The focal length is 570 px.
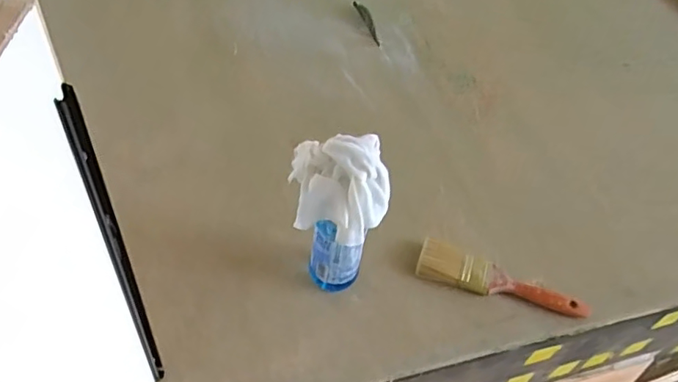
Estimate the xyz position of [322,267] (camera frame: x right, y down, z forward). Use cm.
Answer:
(-2.0, 9.1, 67.5)

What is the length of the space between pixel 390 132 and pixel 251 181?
0.237 meters

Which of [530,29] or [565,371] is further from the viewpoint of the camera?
[565,371]

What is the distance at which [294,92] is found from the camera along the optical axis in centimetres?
93.6

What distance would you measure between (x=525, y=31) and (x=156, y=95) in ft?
2.275

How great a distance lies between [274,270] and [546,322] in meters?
0.347

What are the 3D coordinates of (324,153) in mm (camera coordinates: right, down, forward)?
(-14, -36, 557)

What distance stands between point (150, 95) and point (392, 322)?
0.511m

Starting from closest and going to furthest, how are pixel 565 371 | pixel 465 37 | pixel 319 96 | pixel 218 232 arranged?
pixel 218 232 < pixel 319 96 < pixel 465 37 < pixel 565 371

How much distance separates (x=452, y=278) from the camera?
72.4 cm

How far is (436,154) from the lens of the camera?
86.9 centimetres

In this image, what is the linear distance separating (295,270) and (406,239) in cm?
15.5

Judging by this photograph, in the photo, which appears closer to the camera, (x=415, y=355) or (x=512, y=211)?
(x=415, y=355)

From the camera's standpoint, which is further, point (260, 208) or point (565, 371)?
point (565, 371)

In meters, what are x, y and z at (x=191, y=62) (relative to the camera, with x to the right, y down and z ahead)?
(-0.249, -0.216, 0.956)

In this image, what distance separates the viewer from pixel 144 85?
89.3 centimetres

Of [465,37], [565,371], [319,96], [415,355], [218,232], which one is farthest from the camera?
[565,371]

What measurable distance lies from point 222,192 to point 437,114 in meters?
0.378

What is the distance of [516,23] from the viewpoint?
43.04 inches

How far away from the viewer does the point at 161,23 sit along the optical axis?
1.015 m

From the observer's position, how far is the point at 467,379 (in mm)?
1096

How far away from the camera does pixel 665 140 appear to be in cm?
92.8

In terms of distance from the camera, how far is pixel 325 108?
2.988 feet
